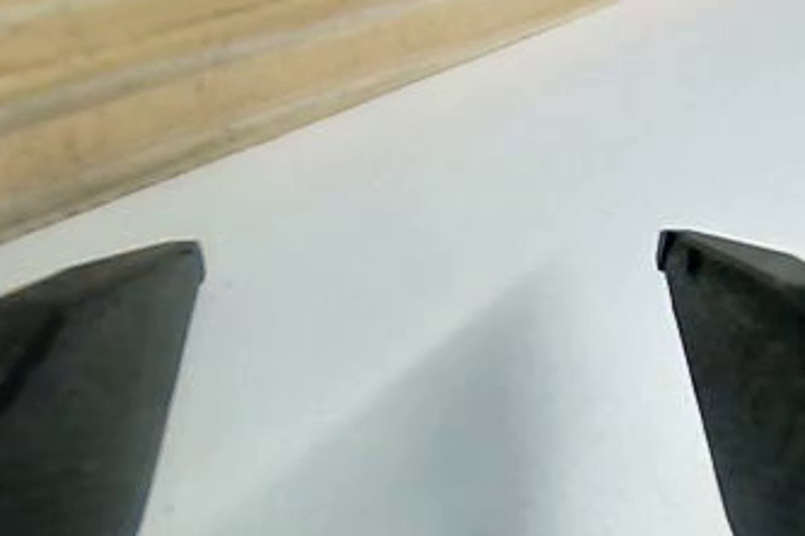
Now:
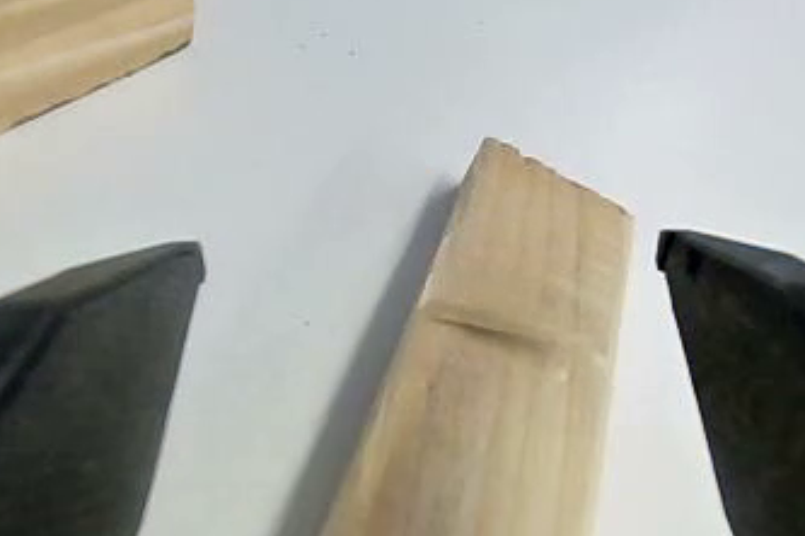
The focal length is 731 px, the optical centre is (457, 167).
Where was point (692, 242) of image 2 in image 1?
on the gripper
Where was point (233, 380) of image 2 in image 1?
out of view
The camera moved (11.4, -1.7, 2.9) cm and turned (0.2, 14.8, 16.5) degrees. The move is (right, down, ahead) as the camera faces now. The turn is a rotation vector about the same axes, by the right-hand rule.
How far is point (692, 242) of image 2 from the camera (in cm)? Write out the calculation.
Same point in image 1: it moves with the camera, so can't triangulate
Depth by eye ~ 9.3 cm
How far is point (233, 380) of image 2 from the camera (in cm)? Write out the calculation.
Same point in image 1: out of view, so can't triangulate
Depth by eye ~ 13.6 cm
